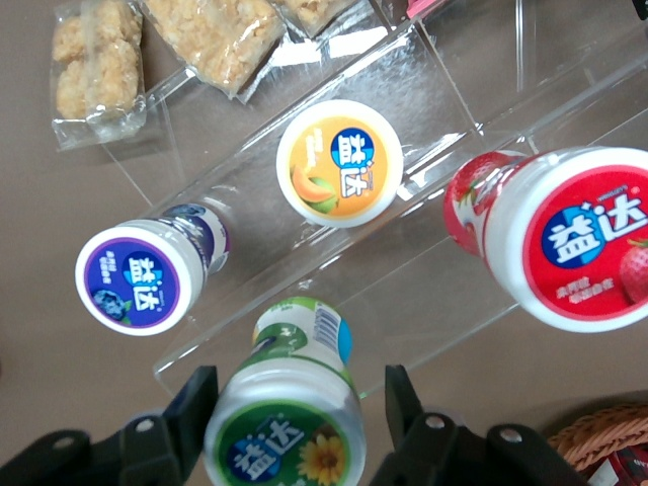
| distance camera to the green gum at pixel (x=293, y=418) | 124 millimetres |
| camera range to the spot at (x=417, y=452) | 87 millimetres |
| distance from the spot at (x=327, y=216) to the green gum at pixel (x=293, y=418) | 84 millimetres |
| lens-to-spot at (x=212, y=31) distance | 277 millimetres |
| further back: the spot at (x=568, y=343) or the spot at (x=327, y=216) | The spot at (x=568, y=343) |
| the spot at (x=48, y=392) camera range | 394 millimetres |
